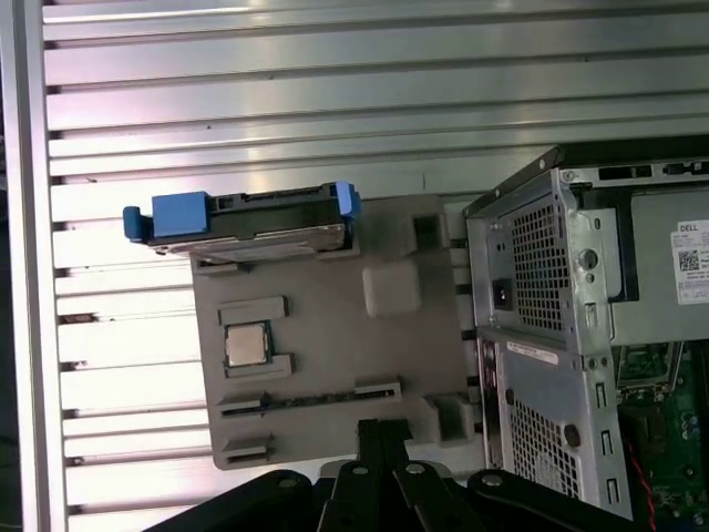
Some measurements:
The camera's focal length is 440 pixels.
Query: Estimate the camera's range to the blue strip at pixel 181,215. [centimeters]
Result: 21.7
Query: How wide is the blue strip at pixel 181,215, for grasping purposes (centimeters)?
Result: 2.7
